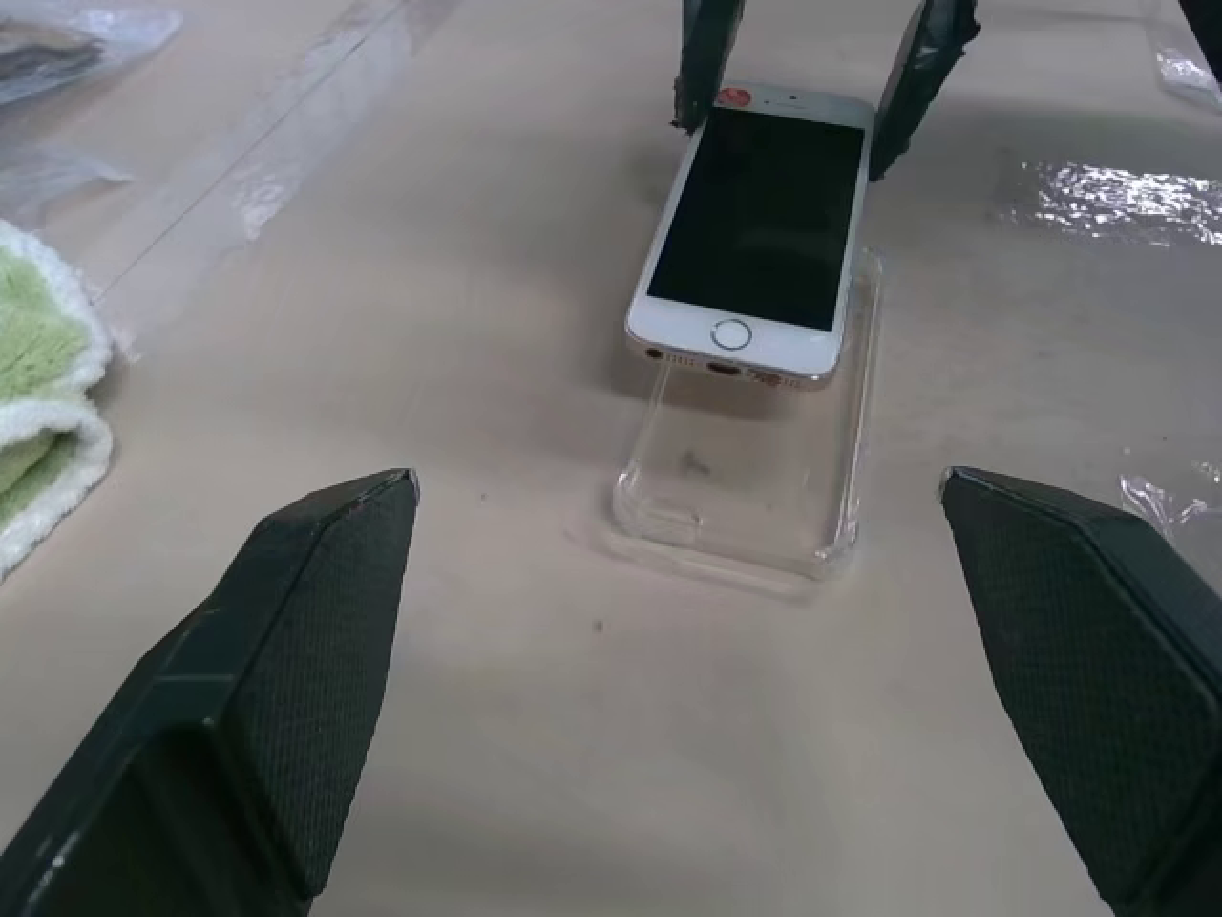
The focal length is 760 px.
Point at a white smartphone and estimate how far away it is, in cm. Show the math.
Location: (749, 268)
Edge pixels: (666, 212), (855, 250)
Size in the image = √((855 - 666)² + (250 - 212)²) = 193 px
Real size ≈ 5.4 cm
Distance from the camera = focal length × real size / size in the image = 760 × 5.4 / 193 = 21.3 cm
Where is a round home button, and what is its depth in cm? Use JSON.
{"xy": [732, 335], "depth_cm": 19.0}
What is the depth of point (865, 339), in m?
0.228
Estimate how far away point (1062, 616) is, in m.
0.074
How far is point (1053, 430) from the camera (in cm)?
20.4
